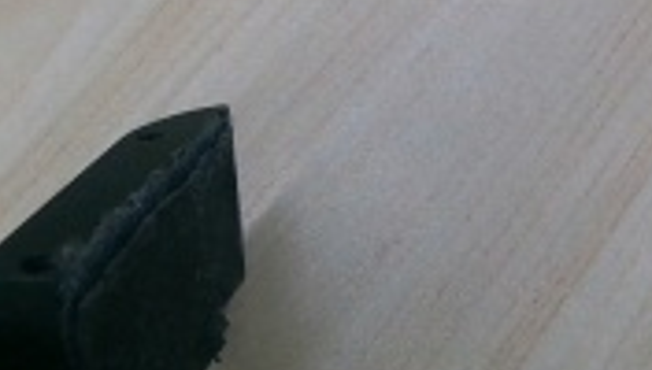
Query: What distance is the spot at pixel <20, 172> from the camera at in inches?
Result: 4.7 in
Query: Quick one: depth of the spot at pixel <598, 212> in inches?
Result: 4.1 in
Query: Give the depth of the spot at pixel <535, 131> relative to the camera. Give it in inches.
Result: 4.3 in
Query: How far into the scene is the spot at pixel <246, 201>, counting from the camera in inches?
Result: 4.4 in
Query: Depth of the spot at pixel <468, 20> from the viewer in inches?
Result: 4.6 in
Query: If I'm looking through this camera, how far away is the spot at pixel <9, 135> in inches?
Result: 4.8 in
